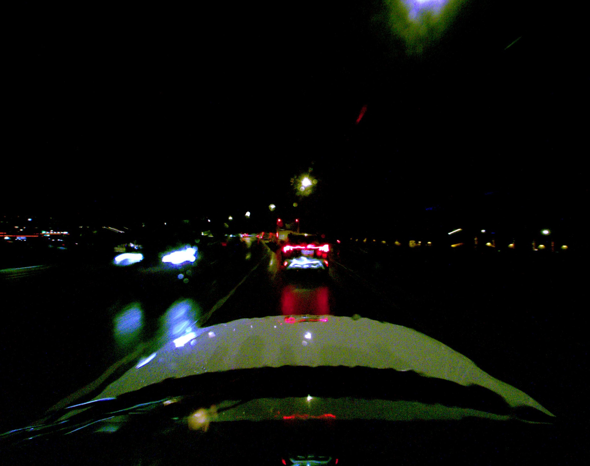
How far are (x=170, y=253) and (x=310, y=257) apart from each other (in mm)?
4281

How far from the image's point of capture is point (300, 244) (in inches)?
283

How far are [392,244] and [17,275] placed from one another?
1434 centimetres

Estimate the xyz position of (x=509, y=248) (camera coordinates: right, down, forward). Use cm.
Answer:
(581, 45, 609)

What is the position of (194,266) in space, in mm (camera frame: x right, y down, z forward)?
(-3286, 1090, 6953)

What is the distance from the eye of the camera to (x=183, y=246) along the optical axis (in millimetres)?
7408

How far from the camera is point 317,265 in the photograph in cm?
709

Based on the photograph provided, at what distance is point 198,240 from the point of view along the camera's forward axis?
8905 millimetres

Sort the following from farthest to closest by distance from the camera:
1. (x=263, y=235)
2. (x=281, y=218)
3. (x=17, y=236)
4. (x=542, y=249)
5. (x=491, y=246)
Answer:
1. (x=17, y=236)
2. (x=263, y=235)
3. (x=281, y=218)
4. (x=491, y=246)
5. (x=542, y=249)

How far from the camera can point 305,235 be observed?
738cm

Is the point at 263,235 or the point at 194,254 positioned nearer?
the point at 194,254

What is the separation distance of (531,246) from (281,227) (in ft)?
63.2

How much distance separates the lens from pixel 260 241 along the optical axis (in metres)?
57.0

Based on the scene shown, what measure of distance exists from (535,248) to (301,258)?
5.89m

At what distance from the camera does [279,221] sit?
23095 mm

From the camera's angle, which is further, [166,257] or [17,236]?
[17,236]

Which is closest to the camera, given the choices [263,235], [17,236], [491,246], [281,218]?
[491,246]

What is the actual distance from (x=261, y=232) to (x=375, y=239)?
146 feet

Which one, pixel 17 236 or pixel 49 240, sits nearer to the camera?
pixel 49 240

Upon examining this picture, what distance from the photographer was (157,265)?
6567 millimetres

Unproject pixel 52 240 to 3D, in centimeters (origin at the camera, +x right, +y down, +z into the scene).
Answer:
(-942, 32, 841)

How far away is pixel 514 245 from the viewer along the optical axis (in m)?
6.12

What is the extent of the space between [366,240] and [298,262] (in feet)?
35.1
